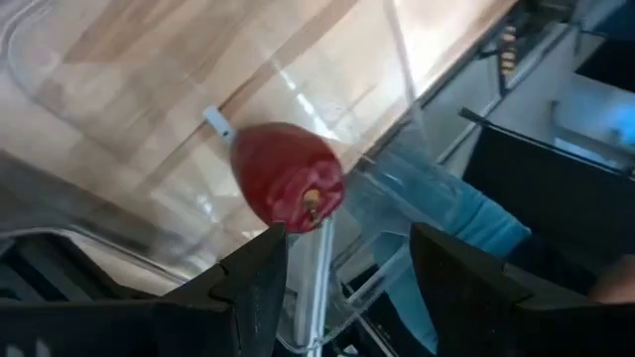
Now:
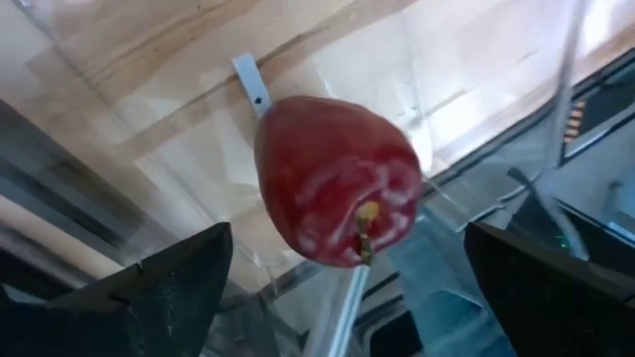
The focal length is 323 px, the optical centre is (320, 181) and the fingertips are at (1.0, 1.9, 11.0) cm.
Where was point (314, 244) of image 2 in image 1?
[283, 223]
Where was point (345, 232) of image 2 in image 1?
[300, 211]
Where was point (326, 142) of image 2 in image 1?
[277, 161]
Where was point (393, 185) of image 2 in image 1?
[322, 177]
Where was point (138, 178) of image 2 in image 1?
[155, 206]
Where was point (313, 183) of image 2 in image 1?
[274, 189]
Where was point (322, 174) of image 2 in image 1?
[278, 182]
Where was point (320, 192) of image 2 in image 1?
[280, 193]
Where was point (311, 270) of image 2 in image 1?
[293, 239]
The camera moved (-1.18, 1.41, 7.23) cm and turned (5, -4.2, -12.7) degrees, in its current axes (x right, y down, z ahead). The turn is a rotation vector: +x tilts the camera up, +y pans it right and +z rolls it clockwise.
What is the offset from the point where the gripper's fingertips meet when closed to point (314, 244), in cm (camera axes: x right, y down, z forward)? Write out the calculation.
Same point in image 1: (283, 223)
Lens distortion: small
Without the rotation = (283, 223) rotated by (-5, 4.2, 12.7) degrees = (295, 245)
Disparity in x = 295 - 314 = -19 px
Pixels from centre = 295 - 320 = -25 px
Depth = (focal length × move right - pixels from centre × move ahead) / disparity = (323 × (-1.18) - (-25) × 7.23) / (-19) = (-381.14 - (-180.75)) / (-19) = -200.39 / (-19) = 10.5 cm
Right of the camera = (x - centre x) × depth / focal length = (314 - 320) × 10.5 / 323 = -0.2 cm
Down from the camera = (y - centre y) × depth / focal length = (244 - 181) × 10.5 / 323 = 2.0 cm
From the fingertips = (right, down, depth) - fingertips = (-0.2, 2.0, 10.5) - (1.0, 1.9, 11.0) = (-1.2, 0.1, -0.5) cm
Would the fingertips close on that exact spot? yes
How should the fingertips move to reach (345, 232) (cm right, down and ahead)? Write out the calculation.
Same point in image 1: (300, 211)
Lens distortion: small
Without the rotation = (300, 211) rotated by (-5, 4.2, 12.7) degrees = (314, 237)
Disparity in x = 314 - 345 = -31 px
Pixels from centre = 314 - 320 = -6 px
Depth = (focal length × move right - pixels from centre × move ahead) / disparity = (323 × (-1.18) - (-6) × 7.23) / (-31) = (-381.14 - (-43.38)) / (-31) = -337.76 / (-31) = 10.9 cm
Right of the camera = (x - centre x) × depth / focal length = (345 - 320) × 10.9 / 323 = 0.8 cm
Down from the camera = (y - centre y) × depth / focal length = (232 - 181) × 10.9 / 323 = 1.7 cm
From the fingertips = (right, down, depth) - fingertips = (0.8, 1.7, 10.9) - (1.0, 1.9, 11.0) = (-0.2, -0.2, -0.1) cm
Would the fingertips close on that exact spot? yes
